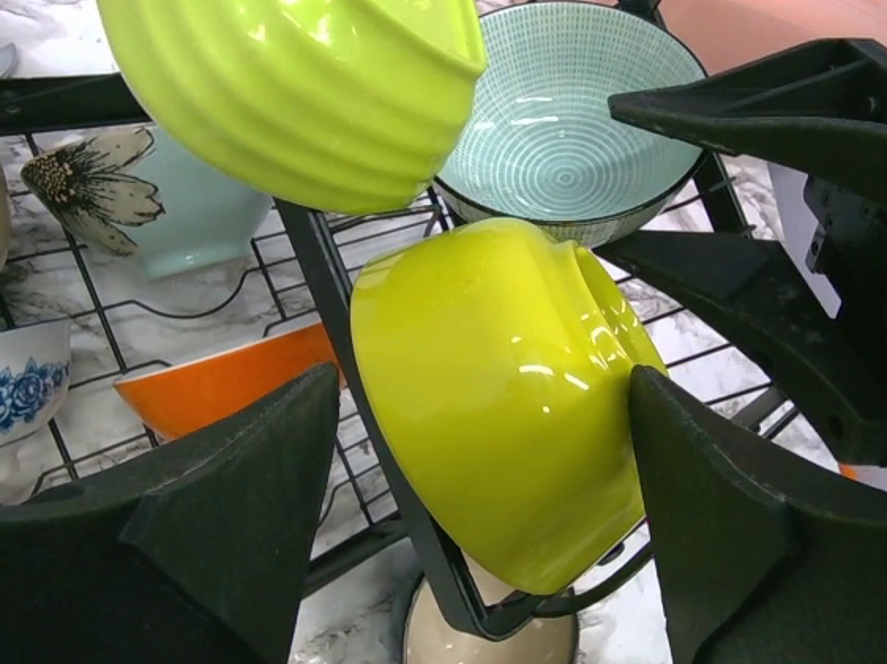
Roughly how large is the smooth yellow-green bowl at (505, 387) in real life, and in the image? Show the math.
Actual size: about 9.6 cm
Edges: (429, 239), (611, 551)
Apparent size = sqrt((611 - 429)^2 + (551 - 239)^2) = 361 px
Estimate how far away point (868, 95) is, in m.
0.180
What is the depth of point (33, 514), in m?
0.061
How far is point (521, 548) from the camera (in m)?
0.147
